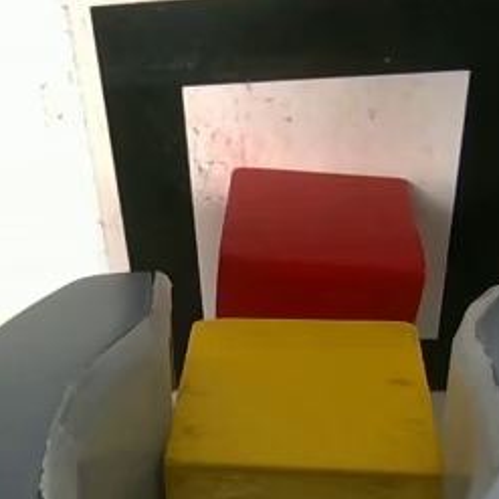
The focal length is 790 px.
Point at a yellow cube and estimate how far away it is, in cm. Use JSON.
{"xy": [300, 451], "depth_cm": 11.4}
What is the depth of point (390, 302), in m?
0.15
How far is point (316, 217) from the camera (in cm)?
16.8
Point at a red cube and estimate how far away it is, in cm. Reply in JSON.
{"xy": [320, 245], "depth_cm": 15.9}
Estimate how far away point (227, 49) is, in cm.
16.9
